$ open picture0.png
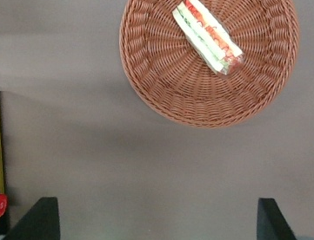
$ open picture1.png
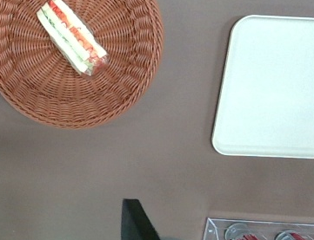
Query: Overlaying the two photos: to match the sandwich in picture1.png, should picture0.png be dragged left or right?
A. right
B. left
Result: B.
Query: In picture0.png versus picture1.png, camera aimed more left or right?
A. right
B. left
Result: B.
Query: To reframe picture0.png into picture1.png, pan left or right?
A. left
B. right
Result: B.
